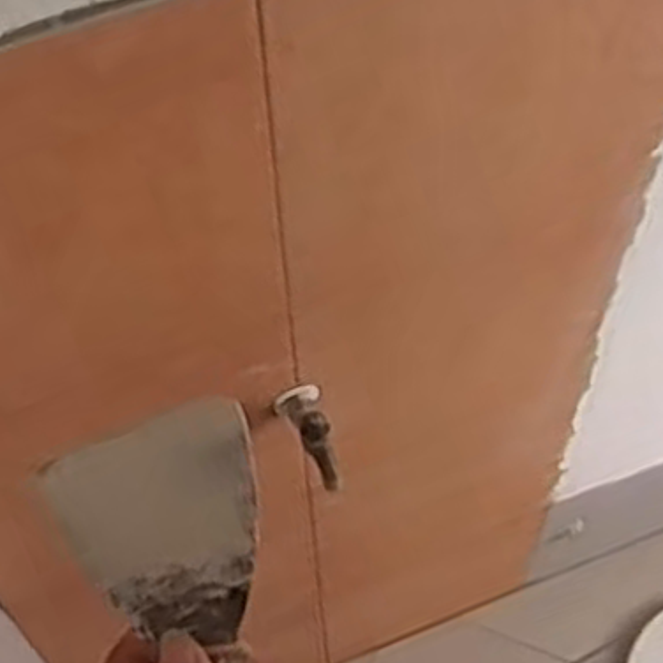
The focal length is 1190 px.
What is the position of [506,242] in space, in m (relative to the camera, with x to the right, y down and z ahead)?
(0.148, -0.074, 1.014)

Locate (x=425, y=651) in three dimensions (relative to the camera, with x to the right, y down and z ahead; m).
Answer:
(0.136, 0.459, 1.673)

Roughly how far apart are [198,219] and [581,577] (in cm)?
116.1

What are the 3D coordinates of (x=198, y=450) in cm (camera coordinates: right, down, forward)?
(-5.2, 4.7, 46.6)

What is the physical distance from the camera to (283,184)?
30.46 inches

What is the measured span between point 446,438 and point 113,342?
21.18 inches

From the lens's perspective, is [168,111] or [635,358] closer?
[168,111]

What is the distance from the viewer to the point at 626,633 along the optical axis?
180.3cm

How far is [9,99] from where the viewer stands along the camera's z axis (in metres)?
0.62

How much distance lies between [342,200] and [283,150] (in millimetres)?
97

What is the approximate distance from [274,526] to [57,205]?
91.0 cm

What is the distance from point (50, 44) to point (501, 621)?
1299mm

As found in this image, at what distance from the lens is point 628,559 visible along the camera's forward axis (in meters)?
1.79

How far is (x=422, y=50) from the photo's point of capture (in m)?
0.75

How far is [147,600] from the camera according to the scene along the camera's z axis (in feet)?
1.57

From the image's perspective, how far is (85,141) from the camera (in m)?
0.67

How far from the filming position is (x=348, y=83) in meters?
0.74

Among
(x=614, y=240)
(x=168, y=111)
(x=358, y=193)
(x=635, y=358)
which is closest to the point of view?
(x=168, y=111)

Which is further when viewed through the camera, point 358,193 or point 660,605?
point 660,605

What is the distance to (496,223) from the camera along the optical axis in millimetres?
975

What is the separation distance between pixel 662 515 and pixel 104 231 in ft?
4.20

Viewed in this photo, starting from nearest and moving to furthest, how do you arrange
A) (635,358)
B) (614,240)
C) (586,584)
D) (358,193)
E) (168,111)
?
(168,111) → (358,193) → (614,240) → (635,358) → (586,584)

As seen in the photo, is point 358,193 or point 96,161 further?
point 358,193
